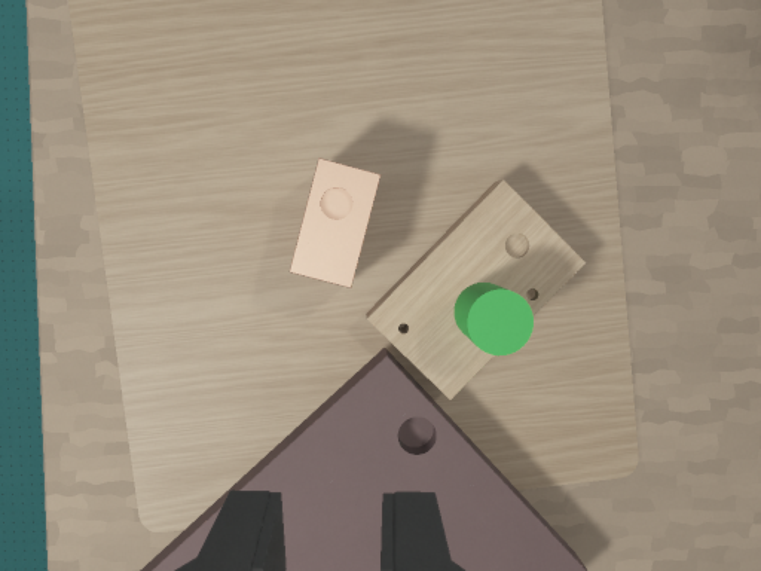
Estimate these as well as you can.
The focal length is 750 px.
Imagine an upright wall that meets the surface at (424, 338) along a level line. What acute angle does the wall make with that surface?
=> 90 deg
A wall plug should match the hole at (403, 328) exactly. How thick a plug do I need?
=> 0.006 meters
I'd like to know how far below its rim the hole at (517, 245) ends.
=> 0.006 meters
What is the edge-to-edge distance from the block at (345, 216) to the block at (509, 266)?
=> 0.021 meters
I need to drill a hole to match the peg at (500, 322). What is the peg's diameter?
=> 0.035 meters
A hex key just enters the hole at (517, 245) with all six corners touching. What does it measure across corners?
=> 0.015 meters
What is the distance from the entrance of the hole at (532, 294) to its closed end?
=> 0.008 meters
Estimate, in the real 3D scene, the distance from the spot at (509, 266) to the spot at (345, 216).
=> 0.105 meters
